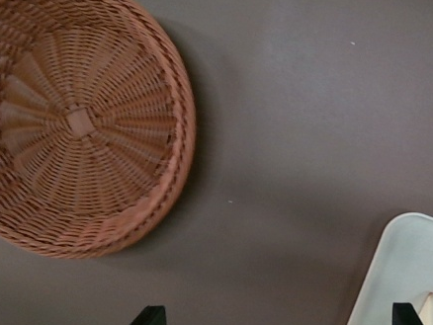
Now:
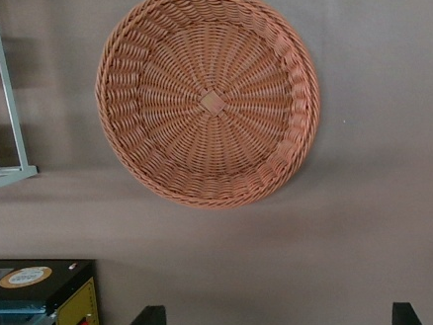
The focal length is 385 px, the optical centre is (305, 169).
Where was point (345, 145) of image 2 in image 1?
[222, 231]
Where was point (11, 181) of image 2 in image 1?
out of view
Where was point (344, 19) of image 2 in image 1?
[268, 79]
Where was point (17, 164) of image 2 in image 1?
out of view
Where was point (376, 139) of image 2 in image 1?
[261, 238]
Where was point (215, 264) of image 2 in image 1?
[26, 313]
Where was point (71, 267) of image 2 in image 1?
out of view
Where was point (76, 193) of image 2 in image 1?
out of view
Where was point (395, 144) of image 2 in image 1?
[284, 253]
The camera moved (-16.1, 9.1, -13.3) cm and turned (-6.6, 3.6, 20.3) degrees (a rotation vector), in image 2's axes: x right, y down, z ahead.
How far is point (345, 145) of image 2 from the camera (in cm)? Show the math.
In image 1: (222, 231)
Lens distortion: small
With the camera's turn undone = (222, 231) rotated by (6.6, -3.6, -20.3) degrees = (217, 217)
Parallax in x = 217 - 345 = -128 px
Pixels from centre = 217 - 305 = -88 px
Depth = (focal length * move right - pixels from centre * move ahead) / parallax = (385 * (-16.1) - (-88) * (-13.3)) / (-128) = (-6198.5 - 1170.4) / (-128) = -7368.9 / (-128) = 57.6 cm
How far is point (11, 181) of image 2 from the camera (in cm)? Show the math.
In image 1: out of view, so can't triangulate
Depth by eye ~ 52.9 cm
